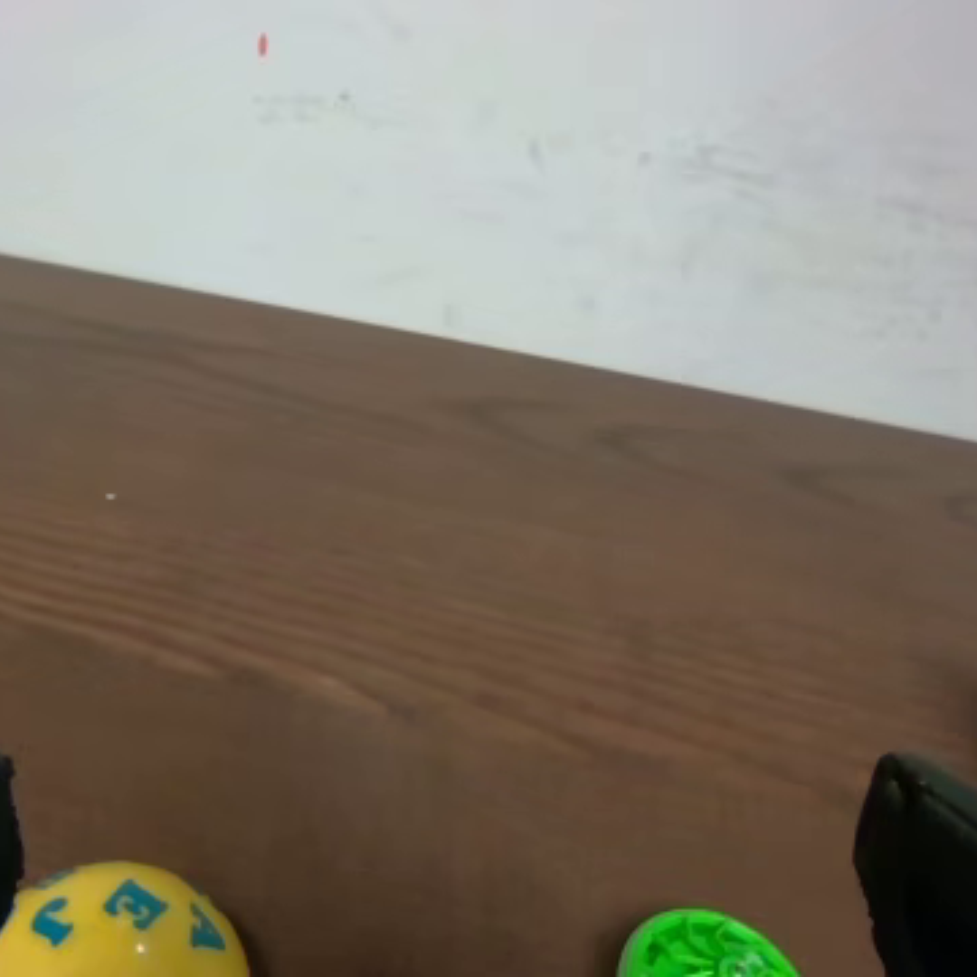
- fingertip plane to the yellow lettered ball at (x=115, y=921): 5.0 cm
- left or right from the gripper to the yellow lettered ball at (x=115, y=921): left
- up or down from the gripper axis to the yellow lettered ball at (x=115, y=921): down
